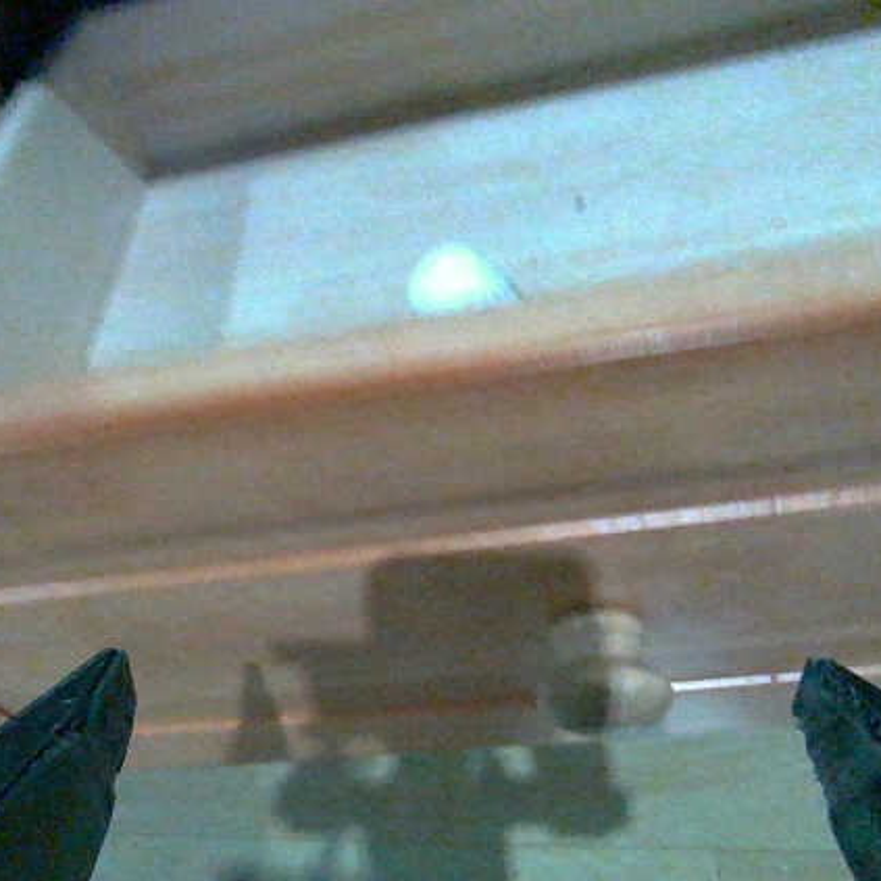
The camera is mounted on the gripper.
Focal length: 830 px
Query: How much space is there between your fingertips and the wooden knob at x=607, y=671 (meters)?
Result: 0.061
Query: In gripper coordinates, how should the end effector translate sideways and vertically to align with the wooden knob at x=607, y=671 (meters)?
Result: 0.032 to the right; 0.033 down
